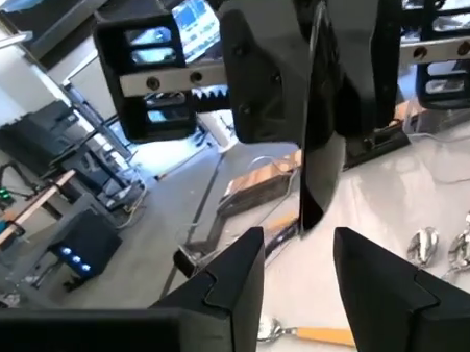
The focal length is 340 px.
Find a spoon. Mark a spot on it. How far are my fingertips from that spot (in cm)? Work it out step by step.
Where the fingertips would meet: pixel (298, 242), depth ≈ 11.0 cm
Spoon: pixel (422, 248), depth ≈ 43.5 cm
Ahead = object depth − fingertip depth = 43.5 − 11.0 = 32.5 cm
Right of the fingertips ≈ 19.1 cm
Down from the fingertips ≈ 6.5 cm
Straight-line distance = √(ahead² + right² + down²) = √(32.5² + 19.1² + 6.5²) = 38.3 cm
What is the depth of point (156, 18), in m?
0.15
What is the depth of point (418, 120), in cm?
60.2
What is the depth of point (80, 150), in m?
3.84
